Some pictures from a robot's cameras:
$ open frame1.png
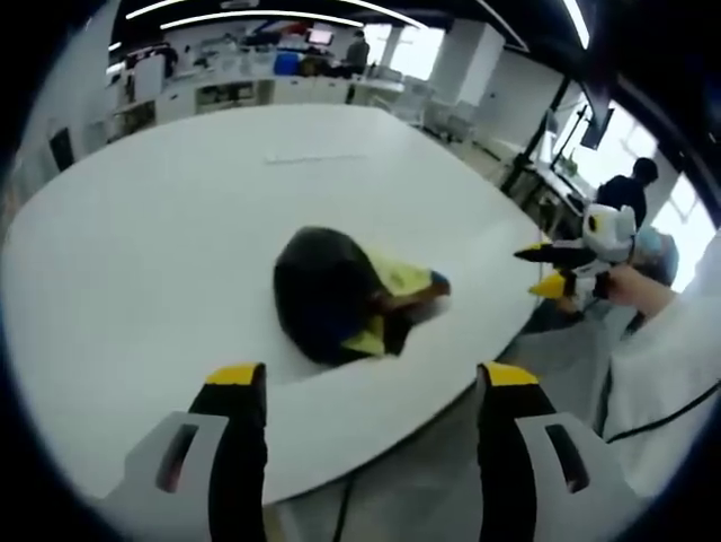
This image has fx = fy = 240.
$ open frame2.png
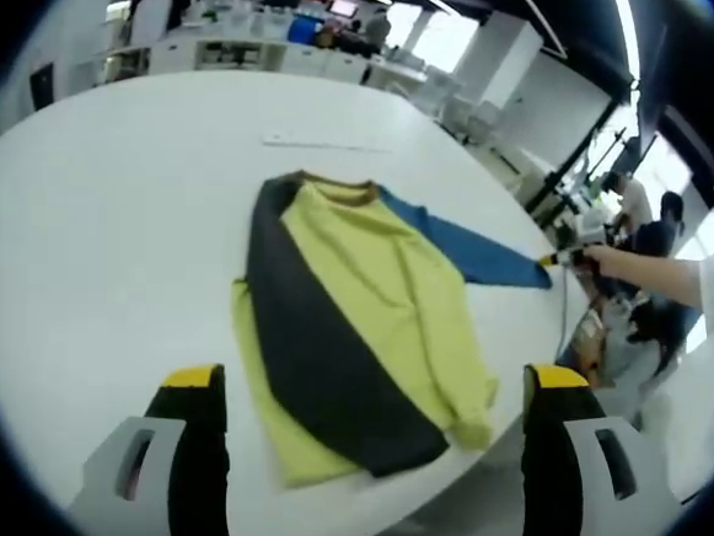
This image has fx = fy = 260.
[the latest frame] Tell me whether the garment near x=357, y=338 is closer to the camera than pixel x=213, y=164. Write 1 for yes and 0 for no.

1

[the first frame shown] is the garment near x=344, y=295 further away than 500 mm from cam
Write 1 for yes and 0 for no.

0

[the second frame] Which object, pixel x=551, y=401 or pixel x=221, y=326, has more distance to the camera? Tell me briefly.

Pixel x=221, y=326 is the farther one.

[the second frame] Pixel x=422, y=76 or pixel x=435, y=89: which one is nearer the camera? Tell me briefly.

pixel x=435, y=89

